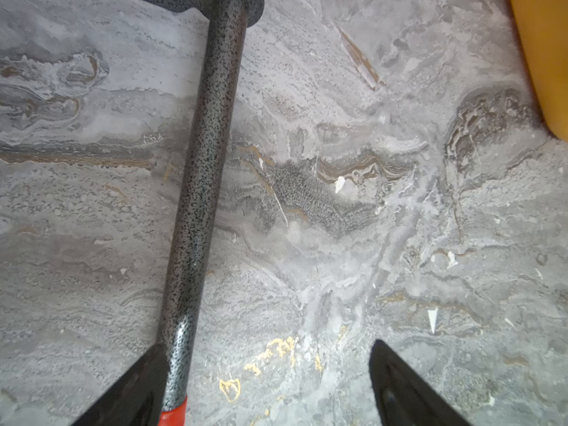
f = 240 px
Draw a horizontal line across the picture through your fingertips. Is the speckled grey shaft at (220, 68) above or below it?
Above

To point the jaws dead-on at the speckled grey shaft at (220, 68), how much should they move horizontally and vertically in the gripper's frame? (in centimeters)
Left: 2.7 centimeters, then up: 9.4 centimeters

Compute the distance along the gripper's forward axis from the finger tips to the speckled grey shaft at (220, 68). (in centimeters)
~9.5 centimeters

